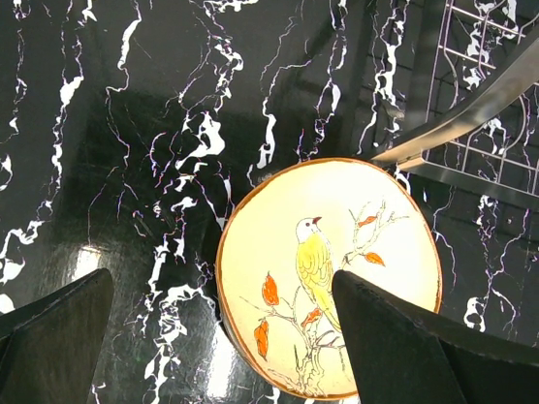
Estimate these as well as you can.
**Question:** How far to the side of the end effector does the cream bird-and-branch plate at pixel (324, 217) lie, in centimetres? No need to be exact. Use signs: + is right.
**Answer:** 8

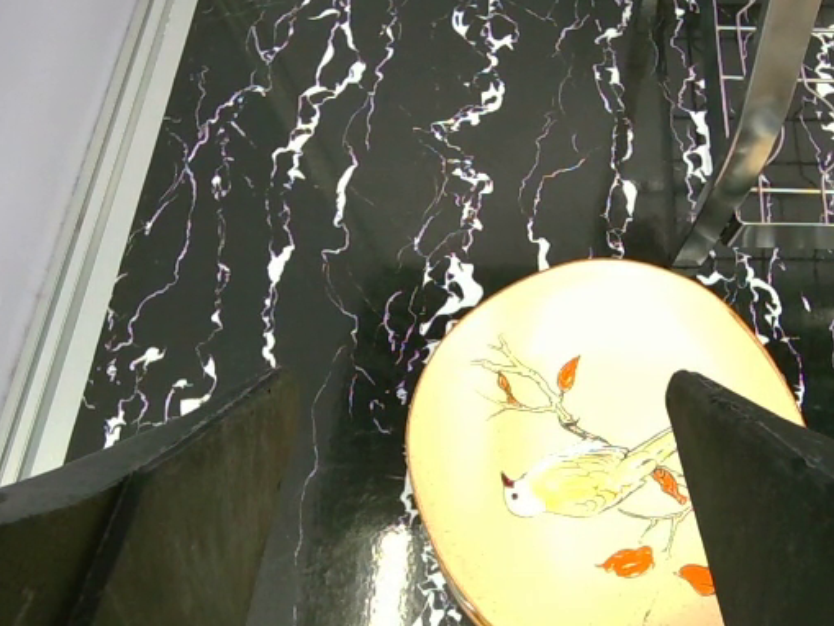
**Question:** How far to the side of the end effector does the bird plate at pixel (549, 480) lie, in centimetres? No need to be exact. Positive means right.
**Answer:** 3

